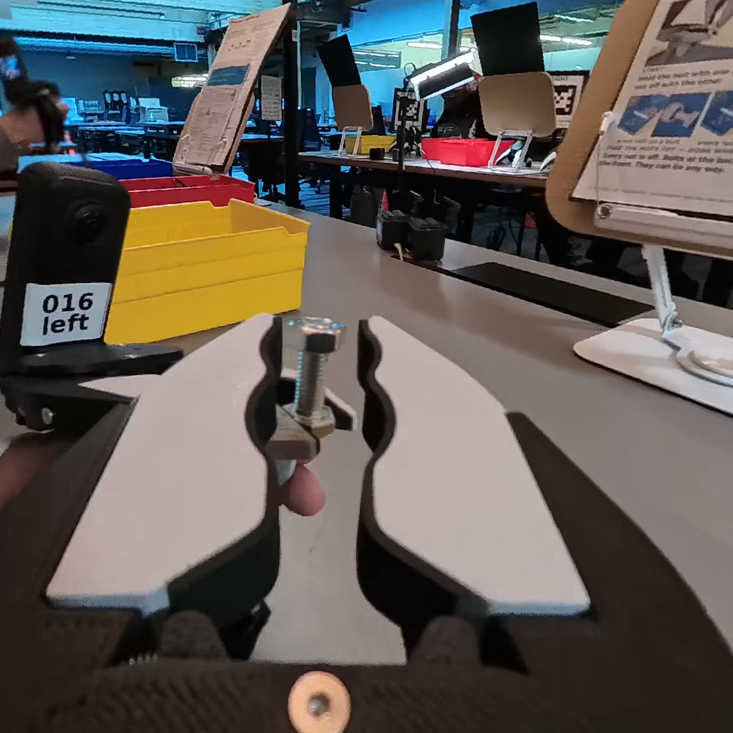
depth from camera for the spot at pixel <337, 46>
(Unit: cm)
264.5cm
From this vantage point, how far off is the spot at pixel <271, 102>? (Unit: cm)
398.4cm
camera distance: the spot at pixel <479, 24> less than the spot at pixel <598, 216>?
No
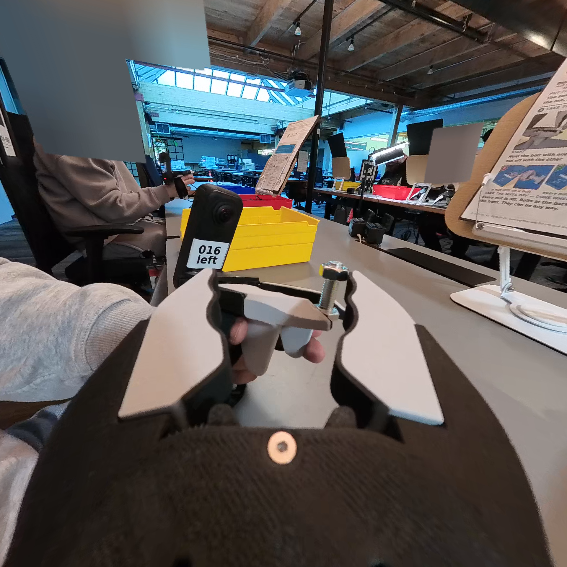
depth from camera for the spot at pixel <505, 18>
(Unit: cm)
247.8cm
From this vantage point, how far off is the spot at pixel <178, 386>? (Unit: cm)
6.6cm
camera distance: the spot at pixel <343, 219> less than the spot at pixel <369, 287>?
No
